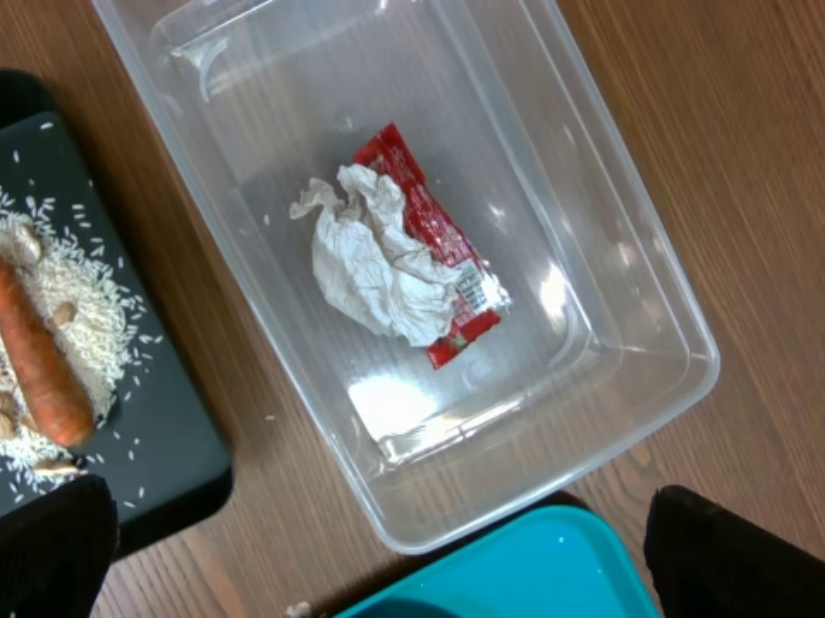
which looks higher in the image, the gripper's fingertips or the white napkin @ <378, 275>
the white napkin @ <378, 275>
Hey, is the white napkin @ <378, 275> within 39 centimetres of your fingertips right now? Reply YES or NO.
YES
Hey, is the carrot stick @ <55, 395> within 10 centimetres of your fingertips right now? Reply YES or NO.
NO
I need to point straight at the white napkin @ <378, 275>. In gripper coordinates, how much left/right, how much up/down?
left 0.2 centimetres, down 4.1 centimetres
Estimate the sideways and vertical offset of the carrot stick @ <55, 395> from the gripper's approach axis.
left 18.6 centimetres, down 11.0 centimetres
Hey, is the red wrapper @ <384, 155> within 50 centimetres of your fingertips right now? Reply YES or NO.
YES
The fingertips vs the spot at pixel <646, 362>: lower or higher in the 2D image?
lower
